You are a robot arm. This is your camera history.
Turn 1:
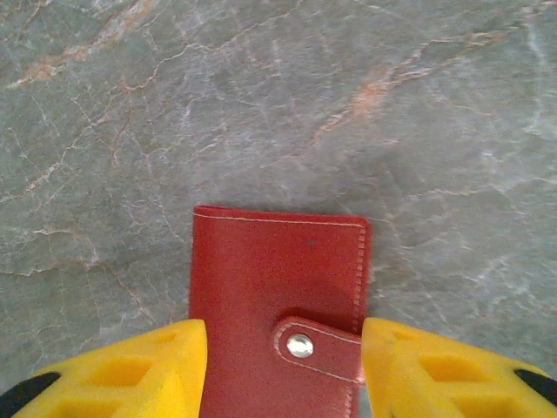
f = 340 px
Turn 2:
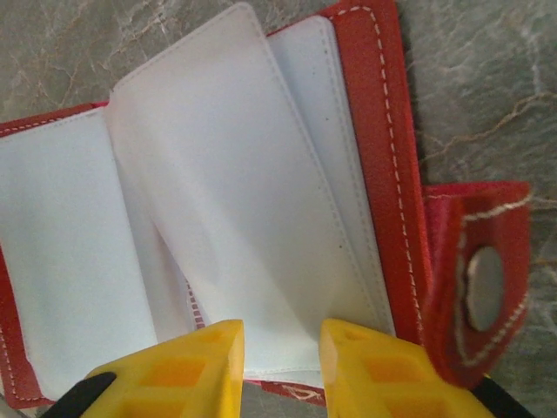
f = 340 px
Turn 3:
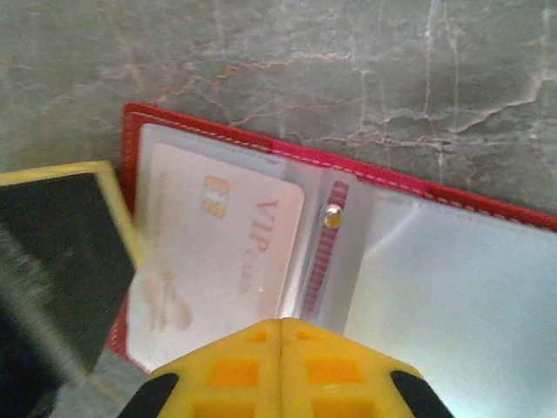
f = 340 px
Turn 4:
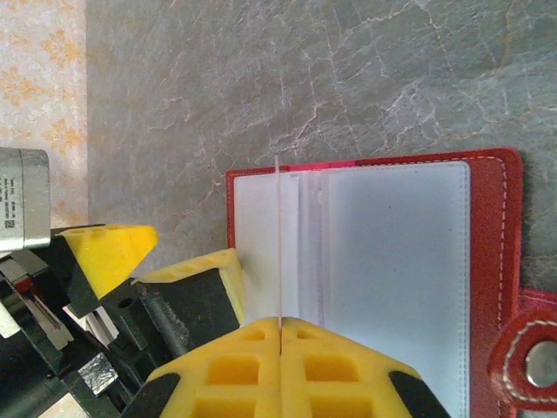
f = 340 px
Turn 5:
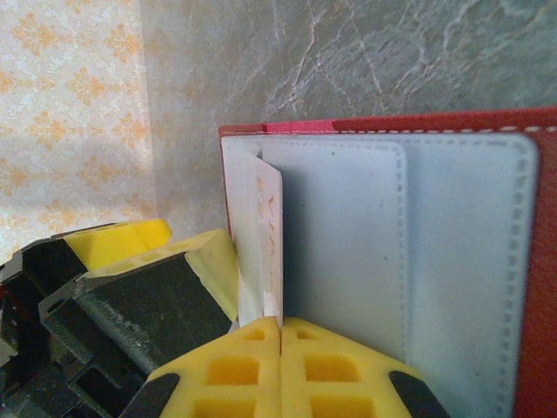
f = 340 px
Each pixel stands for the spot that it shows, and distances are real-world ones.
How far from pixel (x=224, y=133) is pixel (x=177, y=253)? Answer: As the crow flies, pixel (x=177, y=253) to pixel (x=224, y=133) is 8.1 centimetres.
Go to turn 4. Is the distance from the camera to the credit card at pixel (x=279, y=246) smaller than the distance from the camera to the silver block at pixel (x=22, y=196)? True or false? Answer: false
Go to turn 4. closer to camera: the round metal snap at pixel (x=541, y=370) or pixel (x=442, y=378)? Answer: The round metal snap at pixel (x=541, y=370) and pixel (x=442, y=378) differ in depth, and the closer of them is the round metal snap at pixel (x=541, y=370).
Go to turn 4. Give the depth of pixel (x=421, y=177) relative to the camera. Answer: Along the camera's viewing axis, pixel (x=421, y=177) is 12.2 centimetres out.
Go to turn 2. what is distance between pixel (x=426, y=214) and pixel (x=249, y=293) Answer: The real-world distance between pixel (x=426, y=214) and pixel (x=249, y=293) is approximately 5.2 centimetres.
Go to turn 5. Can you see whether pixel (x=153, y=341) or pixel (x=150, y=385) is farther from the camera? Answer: Comparing pixel (x=150, y=385) and pixel (x=153, y=341), the more distant object is pixel (x=153, y=341).
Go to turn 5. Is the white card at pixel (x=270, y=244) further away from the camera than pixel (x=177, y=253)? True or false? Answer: false
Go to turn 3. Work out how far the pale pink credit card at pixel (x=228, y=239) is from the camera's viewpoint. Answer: The pale pink credit card at pixel (x=228, y=239) appears at a camera distance of 11.4 centimetres.
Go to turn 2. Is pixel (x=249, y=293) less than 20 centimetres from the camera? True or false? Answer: true
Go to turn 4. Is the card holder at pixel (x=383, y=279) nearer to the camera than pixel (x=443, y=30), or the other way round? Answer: The nearer to the camera, of pixel (x=443, y=30) and the card holder at pixel (x=383, y=279), is pixel (x=443, y=30).
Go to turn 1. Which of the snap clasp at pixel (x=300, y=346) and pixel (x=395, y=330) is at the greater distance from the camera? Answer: Ranking the snap clasp at pixel (x=300, y=346) and pixel (x=395, y=330) by depth, the farther comes out as the snap clasp at pixel (x=300, y=346).
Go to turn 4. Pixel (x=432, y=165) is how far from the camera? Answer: The estimated depth of pixel (x=432, y=165) from the camera is 11.8 centimetres.
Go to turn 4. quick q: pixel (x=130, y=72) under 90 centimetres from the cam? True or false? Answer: true
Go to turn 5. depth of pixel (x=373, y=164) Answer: The estimated depth of pixel (x=373, y=164) from the camera is 6.9 centimetres.
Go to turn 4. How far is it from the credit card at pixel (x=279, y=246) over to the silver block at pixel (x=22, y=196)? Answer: The real-world distance between the credit card at pixel (x=279, y=246) and the silver block at pixel (x=22, y=196) is approximately 11.7 centimetres.
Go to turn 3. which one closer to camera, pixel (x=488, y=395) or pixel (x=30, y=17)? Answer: Comparing pixel (x=488, y=395) with pixel (x=30, y=17), the nearer to the camera is pixel (x=488, y=395).
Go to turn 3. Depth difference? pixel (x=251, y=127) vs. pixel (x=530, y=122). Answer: The front-to-back separation from pixel (x=530, y=122) back to pixel (x=251, y=127) is 2.8 centimetres.
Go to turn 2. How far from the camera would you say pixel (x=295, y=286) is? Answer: From where the picture was taken, pixel (x=295, y=286) is about 8.9 centimetres away.
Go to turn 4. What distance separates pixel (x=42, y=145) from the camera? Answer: The camera sees pixel (x=42, y=145) at a depth of 56.6 centimetres.
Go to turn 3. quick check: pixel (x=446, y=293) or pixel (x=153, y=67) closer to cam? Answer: Of pixel (x=446, y=293) and pixel (x=153, y=67), the one in front from the camera's view is pixel (x=446, y=293).
